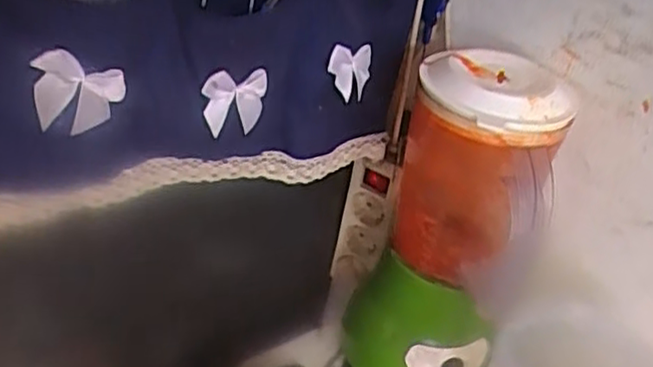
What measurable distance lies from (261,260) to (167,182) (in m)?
0.27

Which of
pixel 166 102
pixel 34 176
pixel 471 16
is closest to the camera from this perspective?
pixel 166 102

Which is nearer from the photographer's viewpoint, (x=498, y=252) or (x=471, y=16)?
(x=498, y=252)

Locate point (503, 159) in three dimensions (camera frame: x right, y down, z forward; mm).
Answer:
(132, -18, 515)

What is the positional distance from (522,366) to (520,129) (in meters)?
0.21

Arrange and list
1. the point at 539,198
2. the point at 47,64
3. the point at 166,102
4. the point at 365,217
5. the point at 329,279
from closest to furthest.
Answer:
the point at 47,64
the point at 166,102
the point at 539,198
the point at 365,217
the point at 329,279

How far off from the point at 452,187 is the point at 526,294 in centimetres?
10.9

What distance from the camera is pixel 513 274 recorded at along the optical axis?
1.864ft

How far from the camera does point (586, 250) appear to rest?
1.877 feet

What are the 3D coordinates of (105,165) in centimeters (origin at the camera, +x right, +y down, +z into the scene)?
(-15.5, -1.2, 48.4)

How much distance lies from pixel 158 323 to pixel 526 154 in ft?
1.54

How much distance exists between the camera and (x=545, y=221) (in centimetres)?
55.8

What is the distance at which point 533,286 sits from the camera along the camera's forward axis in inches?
22.31

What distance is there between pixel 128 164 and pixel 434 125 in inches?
9.19

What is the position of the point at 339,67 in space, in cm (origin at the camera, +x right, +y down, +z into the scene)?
(0.9, -8.4, 50.2)

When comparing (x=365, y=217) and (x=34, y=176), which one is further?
(x=365, y=217)

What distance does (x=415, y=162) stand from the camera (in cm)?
60.9

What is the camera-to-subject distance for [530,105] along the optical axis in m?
0.50

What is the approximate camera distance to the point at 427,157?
58.1 cm

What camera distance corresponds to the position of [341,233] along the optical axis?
2.464ft

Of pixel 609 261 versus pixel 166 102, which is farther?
pixel 609 261

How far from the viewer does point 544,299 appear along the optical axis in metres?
0.57

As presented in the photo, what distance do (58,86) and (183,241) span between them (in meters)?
0.36
